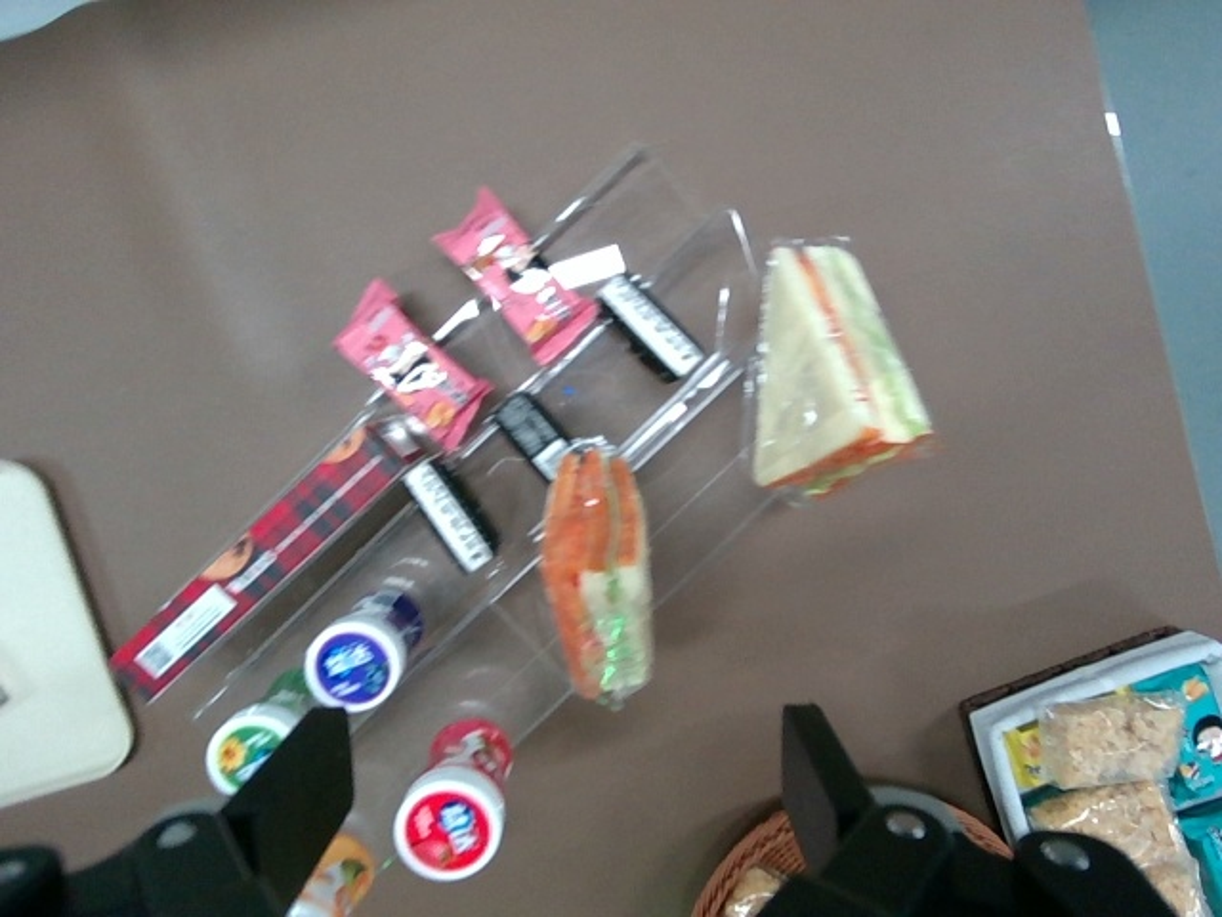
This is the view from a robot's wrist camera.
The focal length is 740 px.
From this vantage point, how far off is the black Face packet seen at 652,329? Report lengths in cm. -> Approx. 44.9 centimeters
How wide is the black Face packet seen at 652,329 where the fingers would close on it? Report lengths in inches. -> Approx. 1.2 inches
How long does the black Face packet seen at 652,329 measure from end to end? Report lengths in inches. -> Approx. 2.9 inches
